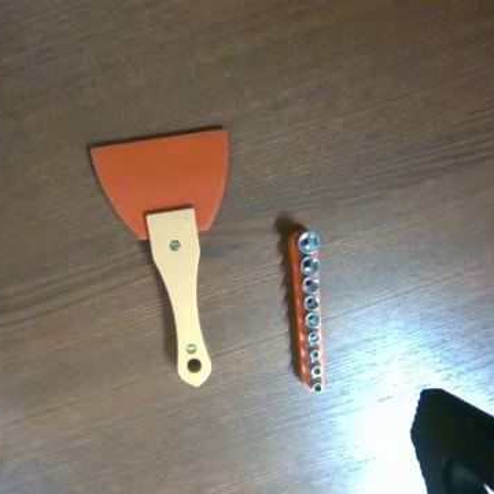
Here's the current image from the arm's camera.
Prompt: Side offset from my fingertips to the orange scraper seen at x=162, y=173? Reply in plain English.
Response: With respect to the gripper tips, the lateral displacement of the orange scraper is 26 mm to the left.

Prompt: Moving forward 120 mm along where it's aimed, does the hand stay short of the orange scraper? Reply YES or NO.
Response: YES

